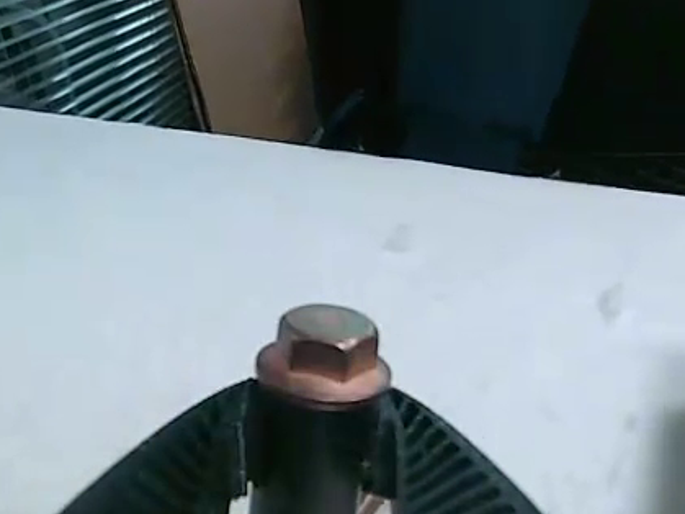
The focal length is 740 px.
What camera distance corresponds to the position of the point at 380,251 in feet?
1.383

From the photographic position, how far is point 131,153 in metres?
0.547

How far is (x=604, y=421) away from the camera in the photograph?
0.301 m

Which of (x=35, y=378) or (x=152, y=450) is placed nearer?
(x=152, y=450)

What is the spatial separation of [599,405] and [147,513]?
0.832 ft

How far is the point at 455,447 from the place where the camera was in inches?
4.38

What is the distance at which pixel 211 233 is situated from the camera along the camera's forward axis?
1.462ft

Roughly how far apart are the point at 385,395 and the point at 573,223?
35.2cm

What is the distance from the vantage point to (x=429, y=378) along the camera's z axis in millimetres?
324

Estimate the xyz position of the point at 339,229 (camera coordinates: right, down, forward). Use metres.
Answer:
(-0.002, -0.016, 0.446)

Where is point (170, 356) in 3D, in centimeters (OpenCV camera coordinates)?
(-8.1, 4.7, 34.6)

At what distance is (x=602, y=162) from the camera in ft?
2.442

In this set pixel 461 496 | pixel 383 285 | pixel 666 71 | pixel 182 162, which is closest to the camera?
pixel 461 496

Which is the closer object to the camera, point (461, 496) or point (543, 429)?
point (461, 496)

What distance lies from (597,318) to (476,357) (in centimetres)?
7.0

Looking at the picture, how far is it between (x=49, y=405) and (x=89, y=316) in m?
0.064

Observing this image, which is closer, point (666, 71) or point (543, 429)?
point (543, 429)

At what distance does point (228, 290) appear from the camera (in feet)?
1.284

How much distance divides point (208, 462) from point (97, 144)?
1.635 feet

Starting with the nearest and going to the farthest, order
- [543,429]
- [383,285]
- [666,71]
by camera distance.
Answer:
[543,429] → [383,285] → [666,71]

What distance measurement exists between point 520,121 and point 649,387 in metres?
0.319

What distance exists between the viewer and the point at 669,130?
727 millimetres

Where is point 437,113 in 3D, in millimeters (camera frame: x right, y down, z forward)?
(77, -116, 601)
